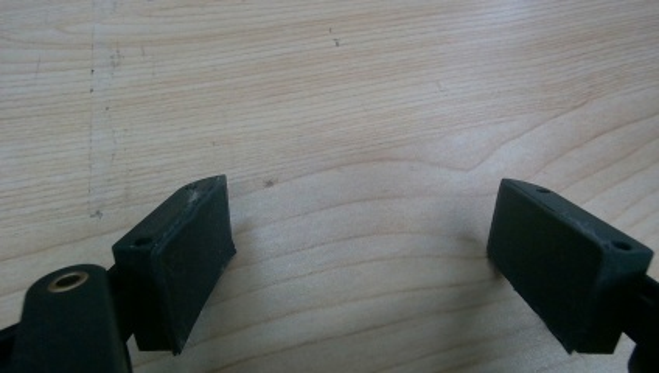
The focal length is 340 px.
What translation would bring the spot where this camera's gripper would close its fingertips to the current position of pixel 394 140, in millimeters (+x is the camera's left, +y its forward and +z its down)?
(-14, 8, -24)

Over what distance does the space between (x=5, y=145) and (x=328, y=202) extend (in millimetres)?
118

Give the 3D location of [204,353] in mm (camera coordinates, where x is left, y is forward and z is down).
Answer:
(34, 90, 45)

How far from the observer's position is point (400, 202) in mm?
110

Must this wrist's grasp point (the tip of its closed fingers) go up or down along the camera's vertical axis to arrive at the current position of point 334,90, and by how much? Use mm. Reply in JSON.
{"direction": "up", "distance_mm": 45}

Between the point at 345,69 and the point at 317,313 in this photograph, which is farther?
the point at 345,69

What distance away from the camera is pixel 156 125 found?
0.407 ft

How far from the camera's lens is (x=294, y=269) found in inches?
3.96

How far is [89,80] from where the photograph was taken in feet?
0.440

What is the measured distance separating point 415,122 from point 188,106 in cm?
8.6

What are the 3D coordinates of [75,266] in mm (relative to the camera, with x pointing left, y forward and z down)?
(48, 63, 15)

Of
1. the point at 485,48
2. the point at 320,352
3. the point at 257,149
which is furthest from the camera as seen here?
the point at 485,48

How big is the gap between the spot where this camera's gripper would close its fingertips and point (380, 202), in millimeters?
8

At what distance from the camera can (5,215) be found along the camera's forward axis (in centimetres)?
10.8

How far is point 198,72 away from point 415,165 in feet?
0.307

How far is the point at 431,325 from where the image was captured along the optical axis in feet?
0.306

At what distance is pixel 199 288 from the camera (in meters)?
0.074

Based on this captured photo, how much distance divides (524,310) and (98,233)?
0.426 ft

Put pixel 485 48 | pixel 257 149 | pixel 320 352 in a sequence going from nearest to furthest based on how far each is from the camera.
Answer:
pixel 320 352 < pixel 257 149 < pixel 485 48

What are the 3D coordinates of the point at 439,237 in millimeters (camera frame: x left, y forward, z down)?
(-34, 105, 16)

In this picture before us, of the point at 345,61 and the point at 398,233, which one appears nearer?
the point at 398,233

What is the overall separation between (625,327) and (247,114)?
0.391ft

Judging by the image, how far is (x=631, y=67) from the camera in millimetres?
137

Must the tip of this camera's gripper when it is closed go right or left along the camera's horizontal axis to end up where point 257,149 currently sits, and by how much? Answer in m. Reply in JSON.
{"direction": "left", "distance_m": 0.035}

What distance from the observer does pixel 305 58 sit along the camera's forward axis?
13.9 centimetres

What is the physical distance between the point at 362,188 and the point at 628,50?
13.3cm

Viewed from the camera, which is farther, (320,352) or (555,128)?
(555,128)
